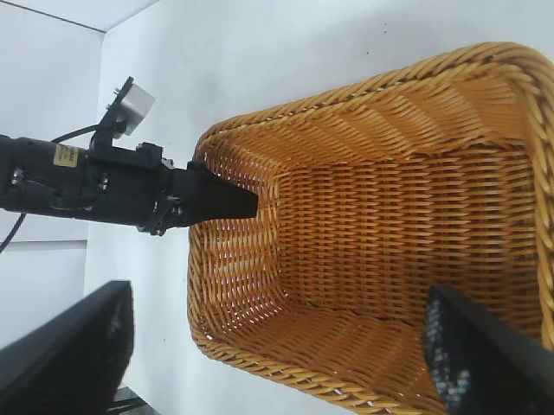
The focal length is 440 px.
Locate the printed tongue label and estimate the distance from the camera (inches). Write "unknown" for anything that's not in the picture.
unknown
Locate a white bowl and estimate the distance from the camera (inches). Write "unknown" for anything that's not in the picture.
unknown
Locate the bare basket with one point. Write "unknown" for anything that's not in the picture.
(x=389, y=216)
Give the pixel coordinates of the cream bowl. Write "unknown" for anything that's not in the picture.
unknown
